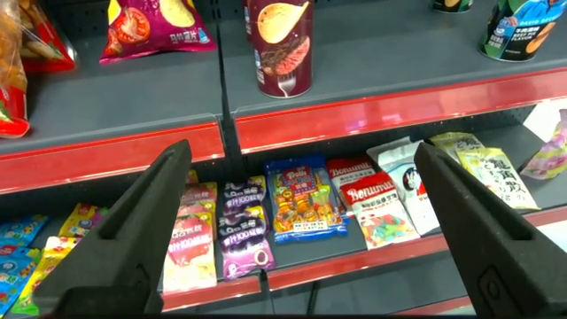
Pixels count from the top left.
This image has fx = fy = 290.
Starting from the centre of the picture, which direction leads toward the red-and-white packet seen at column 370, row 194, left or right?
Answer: right
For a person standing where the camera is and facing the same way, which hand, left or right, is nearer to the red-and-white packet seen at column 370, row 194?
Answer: right
